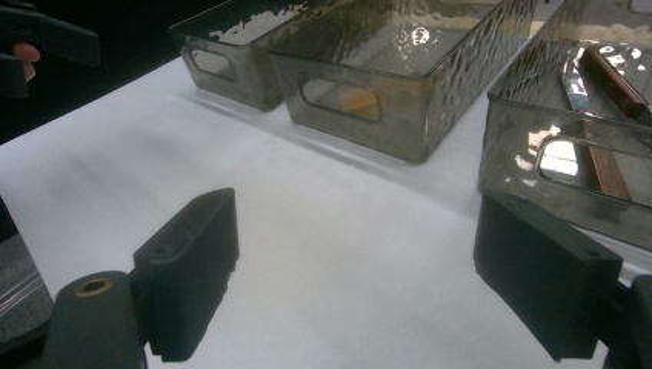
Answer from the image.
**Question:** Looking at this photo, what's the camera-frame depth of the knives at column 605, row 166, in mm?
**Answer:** 219 mm

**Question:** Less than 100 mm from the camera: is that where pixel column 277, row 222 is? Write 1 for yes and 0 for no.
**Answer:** 0

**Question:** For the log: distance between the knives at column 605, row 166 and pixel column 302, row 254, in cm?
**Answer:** 20.9 cm

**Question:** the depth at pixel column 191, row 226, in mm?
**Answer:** 74 mm

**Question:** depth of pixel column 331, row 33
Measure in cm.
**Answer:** 34.7 cm

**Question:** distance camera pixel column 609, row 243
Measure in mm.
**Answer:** 191 mm

